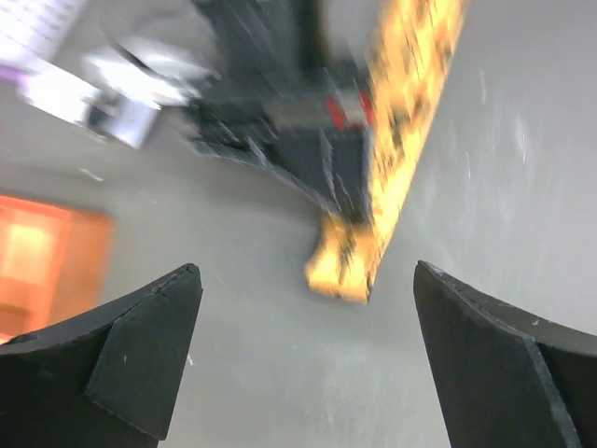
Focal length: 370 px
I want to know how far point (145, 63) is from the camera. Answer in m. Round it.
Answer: 0.21 m.
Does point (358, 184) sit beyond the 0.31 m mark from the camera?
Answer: No.
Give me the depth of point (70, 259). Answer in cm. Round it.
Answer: 25 cm.
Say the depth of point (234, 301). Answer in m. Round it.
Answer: 0.26 m.
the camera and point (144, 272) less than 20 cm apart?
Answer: No.
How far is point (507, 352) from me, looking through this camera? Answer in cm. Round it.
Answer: 8 cm.
